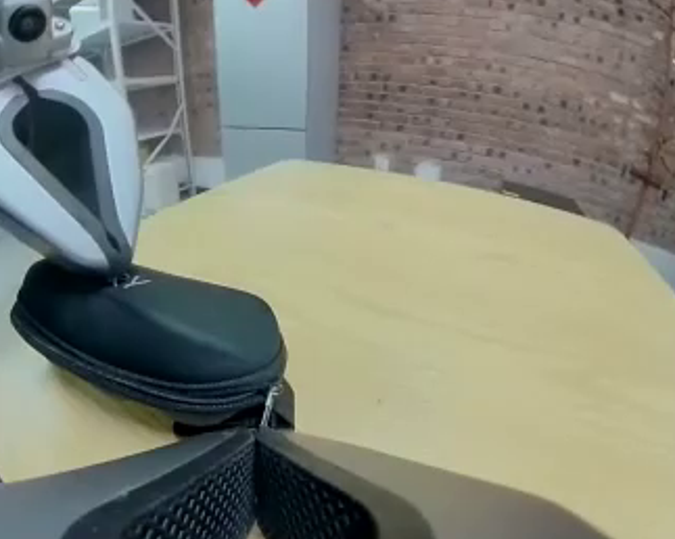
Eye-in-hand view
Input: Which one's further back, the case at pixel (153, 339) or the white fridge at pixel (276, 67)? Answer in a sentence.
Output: Of the pair the case at pixel (153, 339) and the white fridge at pixel (276, 67), the one farther out is the white fridge.
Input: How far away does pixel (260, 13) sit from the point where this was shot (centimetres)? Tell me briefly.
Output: Pixel (260, 13) appears at a camera distance of 120.9 centimetres.
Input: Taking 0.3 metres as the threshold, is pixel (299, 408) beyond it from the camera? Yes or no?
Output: No
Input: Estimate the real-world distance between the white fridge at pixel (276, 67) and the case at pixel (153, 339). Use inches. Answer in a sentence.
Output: The vector from the white fridge at pixel (276, 67) to the case at pixel (153, 339) has a length of 62.6 inches.
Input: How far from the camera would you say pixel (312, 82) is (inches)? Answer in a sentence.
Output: In this image, the depth of pixel (312, 82) is roughly 55.4 inches.
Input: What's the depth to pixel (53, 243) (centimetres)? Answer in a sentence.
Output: From where the picture was taken, pixel (53, 243) is about 8.9 centimetres away.
